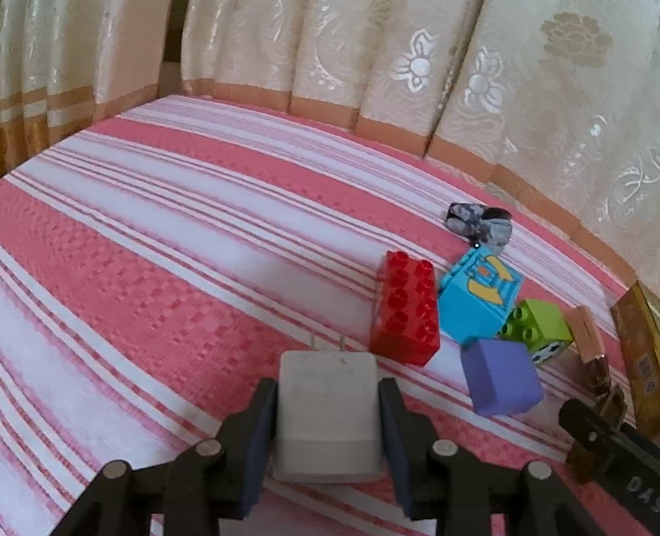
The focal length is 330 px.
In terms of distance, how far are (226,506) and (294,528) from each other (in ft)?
0.16

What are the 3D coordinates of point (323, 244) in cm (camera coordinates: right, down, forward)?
(-0.4, -1.5, 21.1)

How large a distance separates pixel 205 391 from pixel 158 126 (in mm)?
321

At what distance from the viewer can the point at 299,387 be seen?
106 millimetres

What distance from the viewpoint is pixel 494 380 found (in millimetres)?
137

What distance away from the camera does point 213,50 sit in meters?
0.37

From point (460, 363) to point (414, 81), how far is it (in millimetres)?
327

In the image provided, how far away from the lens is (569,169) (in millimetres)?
324

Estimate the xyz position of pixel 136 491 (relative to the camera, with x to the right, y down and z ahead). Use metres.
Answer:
(-0.048, 0.054, 0.055)

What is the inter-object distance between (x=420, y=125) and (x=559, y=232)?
248mm

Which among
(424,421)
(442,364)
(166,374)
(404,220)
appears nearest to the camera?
(424,421)

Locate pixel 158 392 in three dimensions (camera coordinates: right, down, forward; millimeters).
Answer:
(-71, 50, 113)

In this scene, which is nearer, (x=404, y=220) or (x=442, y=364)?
(x=442, y=364)

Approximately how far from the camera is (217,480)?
0.06 m

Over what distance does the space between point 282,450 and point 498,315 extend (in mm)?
129

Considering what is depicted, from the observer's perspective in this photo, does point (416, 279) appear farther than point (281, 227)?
No

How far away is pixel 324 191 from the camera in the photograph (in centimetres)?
26.5

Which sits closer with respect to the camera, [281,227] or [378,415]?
[378,415]

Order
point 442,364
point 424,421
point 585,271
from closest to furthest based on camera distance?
point 424,421
point 442,364
point 585,271

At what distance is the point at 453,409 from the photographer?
0.464 ft

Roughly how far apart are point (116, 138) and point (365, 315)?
1.039 ft

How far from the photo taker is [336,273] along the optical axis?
19.2 centimetres

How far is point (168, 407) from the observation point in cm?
10.9
